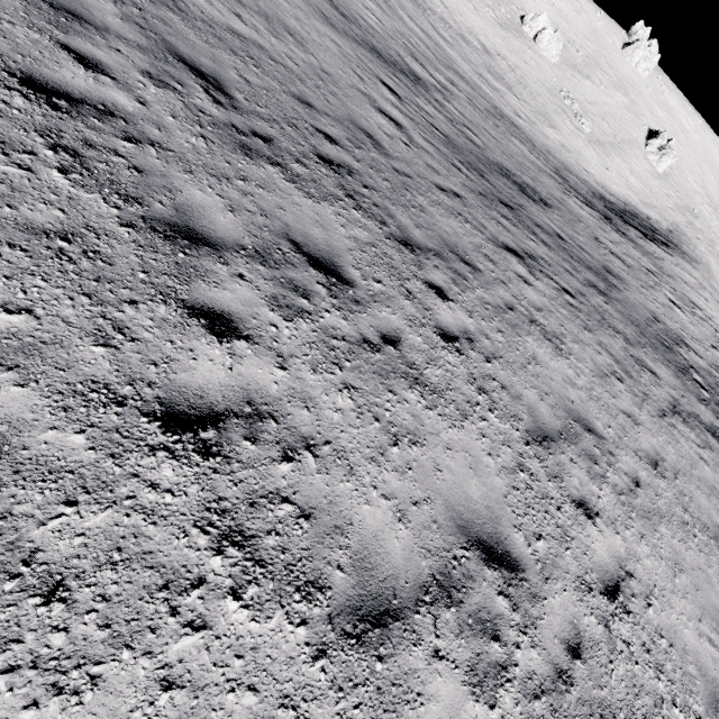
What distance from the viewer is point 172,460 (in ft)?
8.93

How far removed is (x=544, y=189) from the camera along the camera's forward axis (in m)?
19.3

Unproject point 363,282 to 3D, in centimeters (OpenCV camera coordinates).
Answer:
(6, -114, 532)

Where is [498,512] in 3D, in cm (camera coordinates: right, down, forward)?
(170, 187, 439)

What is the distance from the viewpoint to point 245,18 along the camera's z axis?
8.64 m

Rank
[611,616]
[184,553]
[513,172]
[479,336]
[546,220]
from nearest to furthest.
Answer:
[184,553] < [611,616] < [479,336] < [546,220] < [513,172]

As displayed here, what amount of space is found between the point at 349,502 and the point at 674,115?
95.8 meters

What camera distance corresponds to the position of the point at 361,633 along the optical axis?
2.85 meters

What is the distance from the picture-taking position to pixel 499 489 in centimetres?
462

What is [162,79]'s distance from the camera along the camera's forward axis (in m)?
5.28

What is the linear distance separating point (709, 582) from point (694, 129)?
3852 inches

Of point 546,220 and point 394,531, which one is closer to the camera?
point 394,531

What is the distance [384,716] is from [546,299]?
9.23m

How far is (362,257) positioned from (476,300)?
2.71m

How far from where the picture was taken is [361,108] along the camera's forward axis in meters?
9.84

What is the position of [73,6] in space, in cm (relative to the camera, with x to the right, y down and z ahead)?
(-402, -497, 506)

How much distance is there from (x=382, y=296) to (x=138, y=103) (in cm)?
406

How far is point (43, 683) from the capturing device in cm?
187

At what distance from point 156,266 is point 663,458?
34.3ft

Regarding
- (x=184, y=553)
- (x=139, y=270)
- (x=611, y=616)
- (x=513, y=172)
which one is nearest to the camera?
(x=184, y=553)

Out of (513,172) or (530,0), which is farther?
(530,0)

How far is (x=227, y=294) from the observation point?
12.5ft

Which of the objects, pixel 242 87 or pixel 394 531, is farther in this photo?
pixel 242 87
